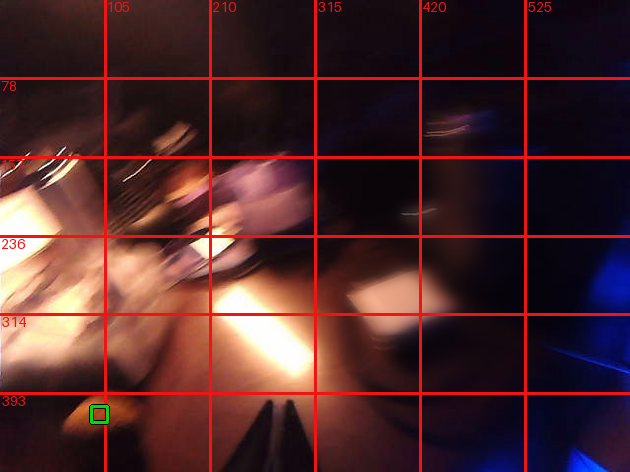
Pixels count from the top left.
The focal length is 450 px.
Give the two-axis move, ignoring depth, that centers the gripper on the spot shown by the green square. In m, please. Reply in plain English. Roughly 0.193 m left and 0.266 m down.
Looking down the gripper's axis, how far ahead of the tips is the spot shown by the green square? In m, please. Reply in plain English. The spot shown by the green square: 0.193 m.
